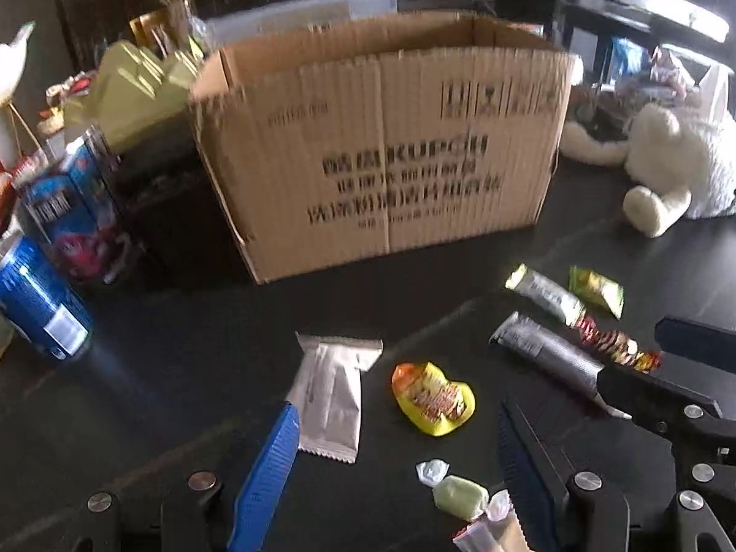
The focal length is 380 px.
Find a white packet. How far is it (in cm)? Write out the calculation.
Pixel: (325, 394)
Edges: (320, 455), (340, 337)
Size in pixels = √((340 - 320)² + (455 - 337)²) = 120 px
Actual size ≈ 6.7 cm
Depth = focal length × actual size / size in pixels = 380 × 6.7 / 120 = 21.2 cm
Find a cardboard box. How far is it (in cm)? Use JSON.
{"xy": [345, 141], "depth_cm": 19.7}
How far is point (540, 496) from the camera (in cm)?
7.5
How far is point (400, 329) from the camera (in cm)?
24.6
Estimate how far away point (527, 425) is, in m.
0.099
